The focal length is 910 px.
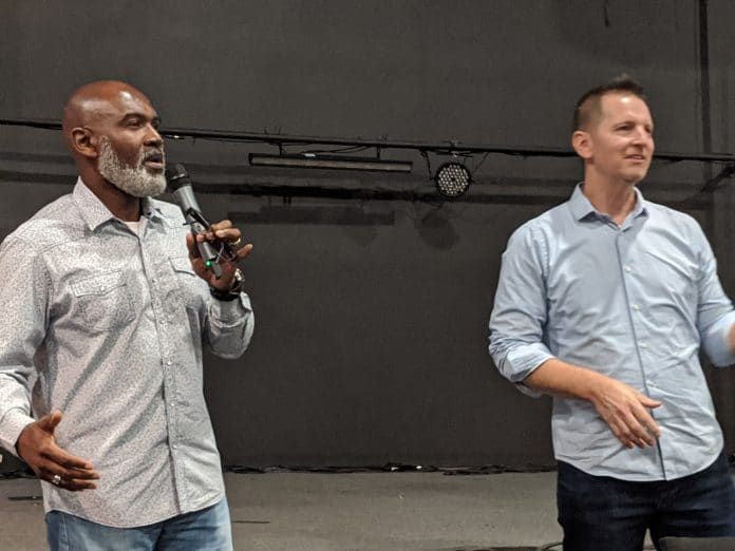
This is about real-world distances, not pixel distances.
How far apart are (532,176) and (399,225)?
1132 millimetres

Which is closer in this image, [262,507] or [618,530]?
[618,530]

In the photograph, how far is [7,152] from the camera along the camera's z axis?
618 cm

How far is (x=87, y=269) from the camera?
1647 millimetres

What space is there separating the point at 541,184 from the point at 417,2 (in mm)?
1661

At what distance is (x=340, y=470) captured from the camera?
6.39 m

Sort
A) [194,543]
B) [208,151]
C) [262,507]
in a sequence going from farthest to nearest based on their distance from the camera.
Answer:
[208,151], [262,507], [194,543]

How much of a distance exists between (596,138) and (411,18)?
5.17 m

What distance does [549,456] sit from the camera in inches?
270

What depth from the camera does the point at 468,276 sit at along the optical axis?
6.79 m

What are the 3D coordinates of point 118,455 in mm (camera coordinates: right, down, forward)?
(-442, 320, 1617)

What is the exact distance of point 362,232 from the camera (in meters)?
6.64

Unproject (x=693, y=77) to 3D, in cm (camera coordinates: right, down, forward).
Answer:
(257, -156, 716)

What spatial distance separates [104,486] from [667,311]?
1.15 m

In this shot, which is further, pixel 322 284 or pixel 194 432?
pixel 322 284

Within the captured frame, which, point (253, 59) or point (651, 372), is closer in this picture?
point (651, 372)

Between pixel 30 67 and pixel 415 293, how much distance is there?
3.12 metres

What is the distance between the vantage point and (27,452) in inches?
57.0

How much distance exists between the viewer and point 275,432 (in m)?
6.47

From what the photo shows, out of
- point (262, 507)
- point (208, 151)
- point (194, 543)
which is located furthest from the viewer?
point (208, 151)

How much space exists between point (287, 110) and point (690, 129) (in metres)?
3.18

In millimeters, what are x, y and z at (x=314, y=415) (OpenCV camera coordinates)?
(-383, 1005, 6531)

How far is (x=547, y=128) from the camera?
698 cm
